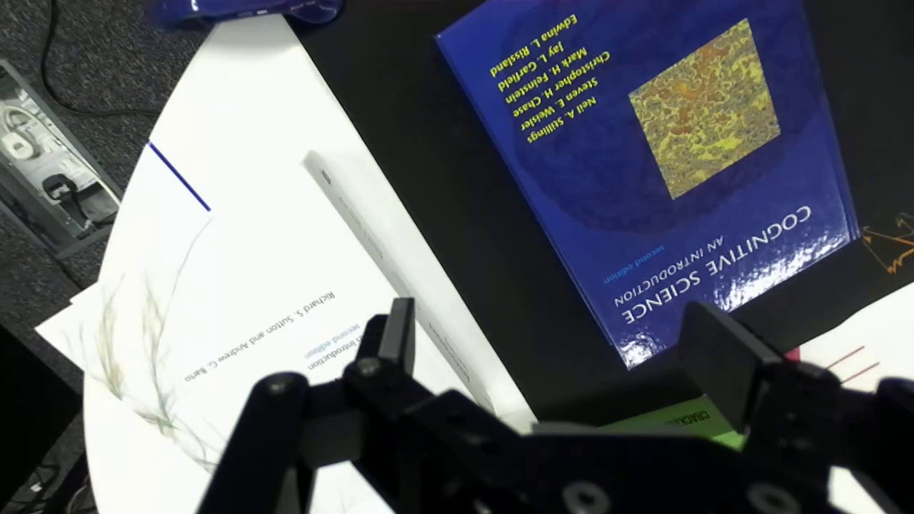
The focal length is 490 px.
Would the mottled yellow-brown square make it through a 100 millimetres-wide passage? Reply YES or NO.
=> YES.
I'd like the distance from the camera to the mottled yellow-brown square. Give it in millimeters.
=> 281 millimetres.
